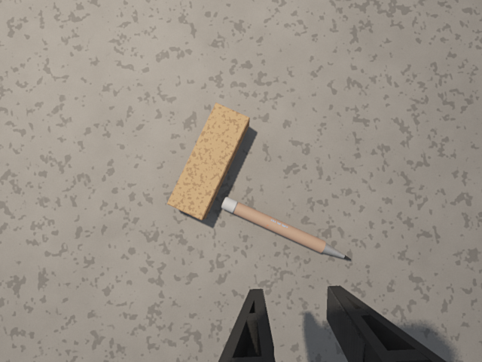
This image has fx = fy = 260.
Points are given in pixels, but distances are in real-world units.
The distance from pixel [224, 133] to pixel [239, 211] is 6.3 centimeters.
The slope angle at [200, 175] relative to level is 0 deg.
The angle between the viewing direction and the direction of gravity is 5 deg.
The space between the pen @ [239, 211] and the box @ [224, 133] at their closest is 0.8 centimeters.
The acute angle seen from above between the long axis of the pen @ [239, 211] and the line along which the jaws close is 26 deg.
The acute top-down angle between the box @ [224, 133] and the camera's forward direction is 26 deg.
